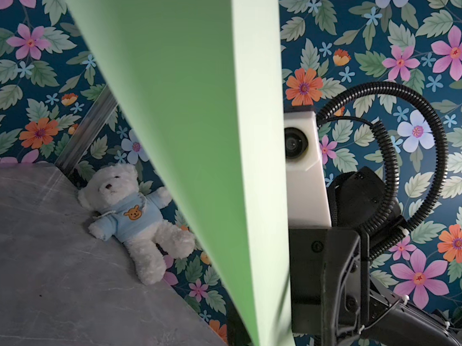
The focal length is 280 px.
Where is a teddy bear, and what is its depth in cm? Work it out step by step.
Position in the image: (129, 218)
Endpoints: (92, 177), (177, 258)
Size in pixels = sqrt((177 - 92)^2 + (258 - 177)^2) = 117 px
Actual size ≈ 28.8 cm
Distance from the camera = focal length * actual size / size in pixels = 280 * 28.8 / 117 = 68.9 cm
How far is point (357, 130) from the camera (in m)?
0.668
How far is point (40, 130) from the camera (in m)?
0.666
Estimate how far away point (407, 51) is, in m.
0.625
